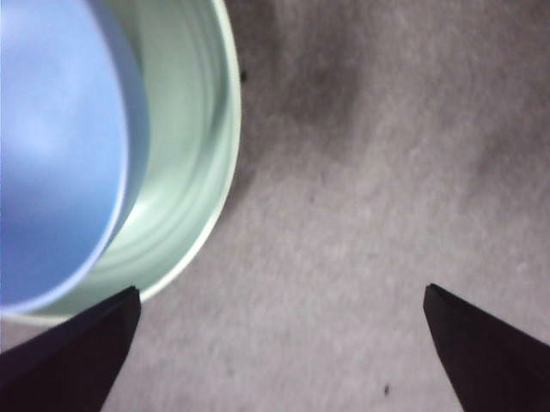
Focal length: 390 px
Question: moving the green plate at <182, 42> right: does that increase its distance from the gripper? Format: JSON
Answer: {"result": false}

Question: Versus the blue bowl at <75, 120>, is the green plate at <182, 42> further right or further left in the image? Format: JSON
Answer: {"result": "right"}

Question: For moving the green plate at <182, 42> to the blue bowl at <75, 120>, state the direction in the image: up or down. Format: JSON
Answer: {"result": "down"}

